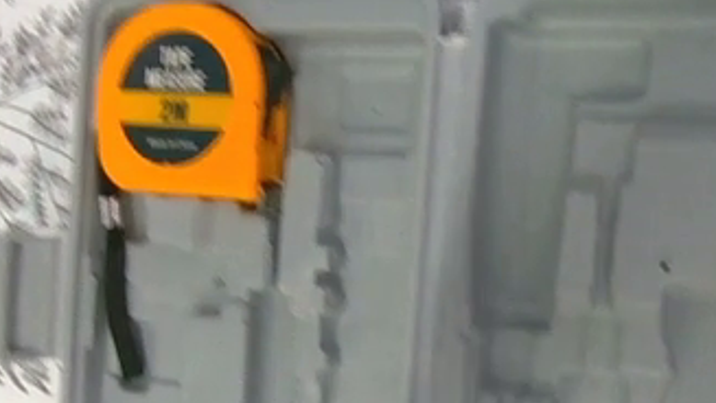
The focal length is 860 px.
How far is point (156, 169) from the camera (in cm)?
26.0
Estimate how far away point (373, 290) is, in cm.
25.9
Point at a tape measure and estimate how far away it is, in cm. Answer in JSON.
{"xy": [191, 84], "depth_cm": 25.4}
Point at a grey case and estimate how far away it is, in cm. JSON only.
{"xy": [644, 206], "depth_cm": 22.5}
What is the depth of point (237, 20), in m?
0.25
